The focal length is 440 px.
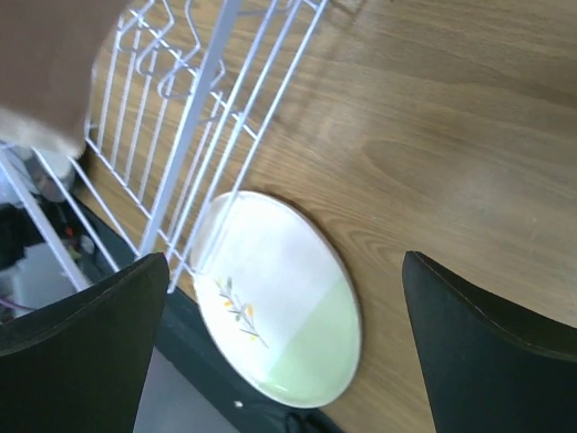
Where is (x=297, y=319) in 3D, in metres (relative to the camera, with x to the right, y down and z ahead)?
(0.008, 0.092, 0.390)

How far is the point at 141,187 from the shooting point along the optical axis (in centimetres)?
51.6

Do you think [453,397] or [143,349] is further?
[143,349]

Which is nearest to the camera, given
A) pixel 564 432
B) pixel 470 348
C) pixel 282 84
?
pixel 564 432

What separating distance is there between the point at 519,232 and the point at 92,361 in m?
0.236

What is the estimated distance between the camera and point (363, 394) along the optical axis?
14.57 inches

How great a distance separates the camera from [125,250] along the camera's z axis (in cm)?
59.3

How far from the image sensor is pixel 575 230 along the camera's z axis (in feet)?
0.755

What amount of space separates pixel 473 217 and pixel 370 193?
0.244 ft

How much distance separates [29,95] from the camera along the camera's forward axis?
16.4 centimetres

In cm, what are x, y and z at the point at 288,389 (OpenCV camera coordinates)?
(0.0, 16.6, 42.2)

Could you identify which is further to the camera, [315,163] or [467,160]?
[315,163]

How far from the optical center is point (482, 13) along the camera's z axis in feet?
0.760

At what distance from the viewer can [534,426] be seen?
0.066 m

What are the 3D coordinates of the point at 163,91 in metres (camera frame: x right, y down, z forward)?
(-0.125, -0.125, 0.435)

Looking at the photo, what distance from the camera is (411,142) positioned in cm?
28.0

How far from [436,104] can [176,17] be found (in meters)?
0.260

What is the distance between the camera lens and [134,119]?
0.488 metres

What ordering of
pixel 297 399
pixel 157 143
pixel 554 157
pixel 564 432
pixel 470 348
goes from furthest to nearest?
pixel 157 143 → pixel 297 399 → pixel 554 157 → pixel 470 348 → pixel 564 432

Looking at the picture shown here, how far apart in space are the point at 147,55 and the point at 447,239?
1.120 ft

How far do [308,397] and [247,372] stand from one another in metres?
0.082

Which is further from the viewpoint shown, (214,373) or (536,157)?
(214,373)

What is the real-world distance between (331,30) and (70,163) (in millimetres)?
454
